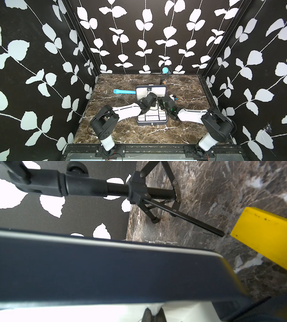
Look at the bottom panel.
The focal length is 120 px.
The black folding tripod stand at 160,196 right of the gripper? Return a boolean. true
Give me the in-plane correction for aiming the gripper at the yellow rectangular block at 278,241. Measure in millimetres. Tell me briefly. Roughly 97 millimetres to the right and 49 millimetres up.
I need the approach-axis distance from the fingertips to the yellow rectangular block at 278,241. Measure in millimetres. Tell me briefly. 21 millimetres or so.
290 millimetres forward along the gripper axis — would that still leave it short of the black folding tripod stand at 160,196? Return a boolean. false
